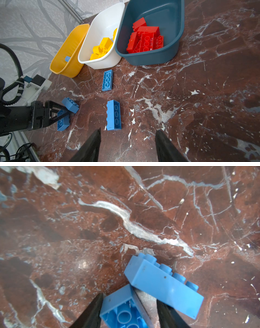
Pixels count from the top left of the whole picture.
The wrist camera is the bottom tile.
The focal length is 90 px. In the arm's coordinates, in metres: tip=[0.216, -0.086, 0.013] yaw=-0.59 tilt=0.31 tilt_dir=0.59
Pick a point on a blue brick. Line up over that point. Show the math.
Blue brick: at (120, 313)
Spot straight below the gripper: (128, 299)
Error right in the image ≈ -0.008 m
Error up in the image ≈ -0.006 m
Image right, in the arm's axes = (cos(yaw), sin(yaw)) = (cos(-0.59), sin(-0.59)) = (0.831, -0.556)
Image up, in the arm's axes = (-sin(yaw), cos(yaw)) = (0.556, 0.831)
Move = error right · image right + error up · image up = -0.008 · (0.831, -0.556) + (-0.006) · (0.556, 0.831) = (-0.010, -0.001) m
Goal = tip + move = (0.216, -0.086) + (-0.010, -0.001) = (0.206, -0.087) m
Distance to move = √((-0.010)² + (-0.001)²) = 0.010 m
Lined up to begin with (within 0.02 m)? 0.010 < 0.02, so yes
